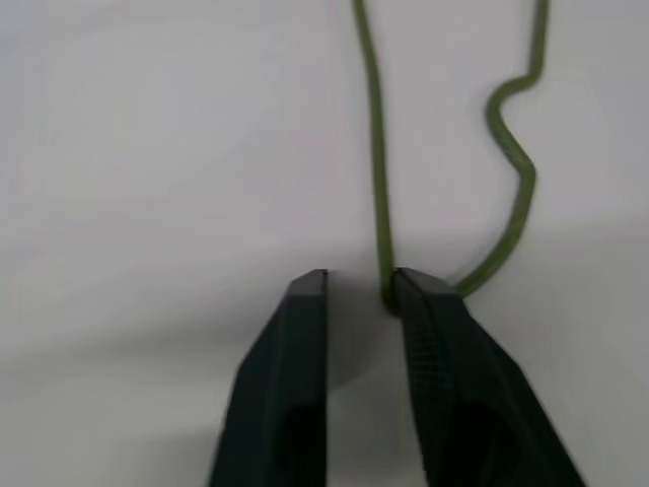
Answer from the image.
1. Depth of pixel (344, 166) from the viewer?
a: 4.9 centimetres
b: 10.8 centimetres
b
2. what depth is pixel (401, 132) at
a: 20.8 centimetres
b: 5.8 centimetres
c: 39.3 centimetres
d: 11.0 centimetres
d
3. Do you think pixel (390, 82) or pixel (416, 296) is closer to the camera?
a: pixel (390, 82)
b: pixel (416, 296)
b
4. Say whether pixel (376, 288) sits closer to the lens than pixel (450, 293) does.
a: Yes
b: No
b
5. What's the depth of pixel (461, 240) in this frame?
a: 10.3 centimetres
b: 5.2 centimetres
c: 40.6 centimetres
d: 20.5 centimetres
a
